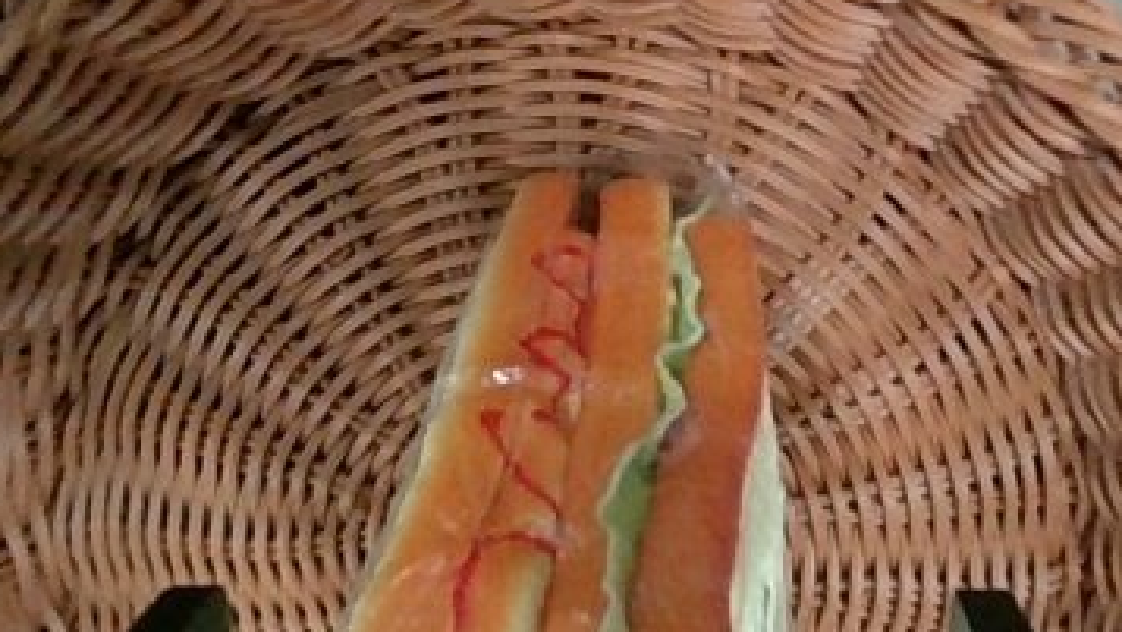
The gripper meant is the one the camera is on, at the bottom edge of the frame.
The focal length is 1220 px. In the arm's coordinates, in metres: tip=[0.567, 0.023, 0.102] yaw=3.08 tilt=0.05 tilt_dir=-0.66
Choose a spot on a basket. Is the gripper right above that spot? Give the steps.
Basket: pixel (127, 265)
Where the gripper would land: (600, 611)
Gap right in the image ~ -0.107 m
Gap up in the image ~ 0.030 m
Image right, in the arm's axes = (cos(yaw), sin(yaw)) = (cos(3.08), sin(3.08)) = (-0.998, 0.062)
Image up, in the arm's axes = (-sin(yaw), cos(yaw)) = (-0.062, -0.998)
Move = gap right * image right + gap up * image up = -0.107 * (-0.998, 0.062) + 0.030 * (-0.062, -0.998) = (0.105, -0.037) m
Goal = tip + move = (0.567, 0.023) + (0.105, -0.037) = (0.672, -0.014) m
Length of the move = sqrt(0.105**2 + (-0.037)**2) = 0.111 m
Lined up (within 0.02 m)? 0.111 >= 0.02, so no
